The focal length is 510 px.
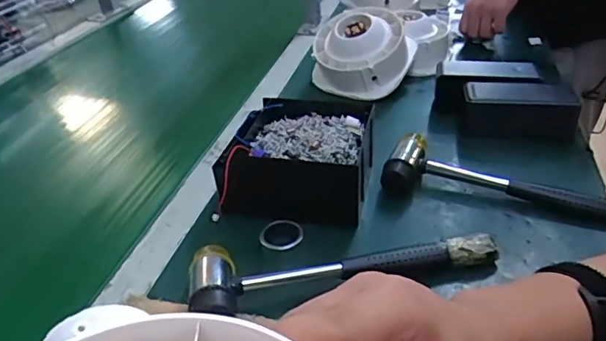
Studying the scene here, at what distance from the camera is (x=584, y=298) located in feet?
0.969

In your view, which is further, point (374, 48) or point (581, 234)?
point (374, 48)

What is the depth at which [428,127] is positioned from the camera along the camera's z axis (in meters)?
0.632

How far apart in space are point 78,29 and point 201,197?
698 mm

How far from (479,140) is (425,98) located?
0.411ft

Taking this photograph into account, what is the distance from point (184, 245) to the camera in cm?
47.8

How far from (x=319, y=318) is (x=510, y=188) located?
1.163 feet

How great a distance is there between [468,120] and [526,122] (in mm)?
65

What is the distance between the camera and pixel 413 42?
0.732 metres

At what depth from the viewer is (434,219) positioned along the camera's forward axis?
486 millimetres

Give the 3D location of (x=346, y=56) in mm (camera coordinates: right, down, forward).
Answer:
(59, -156, 690)

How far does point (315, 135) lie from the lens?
0.503 meters

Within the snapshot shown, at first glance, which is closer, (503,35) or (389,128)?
(389,128)

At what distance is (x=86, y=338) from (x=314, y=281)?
0.270 m

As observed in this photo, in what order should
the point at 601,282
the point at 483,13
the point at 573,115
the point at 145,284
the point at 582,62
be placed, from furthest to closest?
the point at 582,62, the point at 483,13, the point at 573,115, the point at 145,284, the point at 601,282

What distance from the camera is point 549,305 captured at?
29.4 cm

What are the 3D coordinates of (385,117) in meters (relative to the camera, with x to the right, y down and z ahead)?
(0.107, -0.069, 0.653)

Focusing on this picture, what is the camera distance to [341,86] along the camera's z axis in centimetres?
71.0

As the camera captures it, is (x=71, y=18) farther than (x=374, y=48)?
Yes

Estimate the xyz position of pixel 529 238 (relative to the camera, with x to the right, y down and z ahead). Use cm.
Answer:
(20.6, 6.2, 45.7)

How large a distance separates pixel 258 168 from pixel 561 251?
0.283m

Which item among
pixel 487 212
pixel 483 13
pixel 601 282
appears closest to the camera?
pixel 601 282

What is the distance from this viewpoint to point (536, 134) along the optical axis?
0.576m
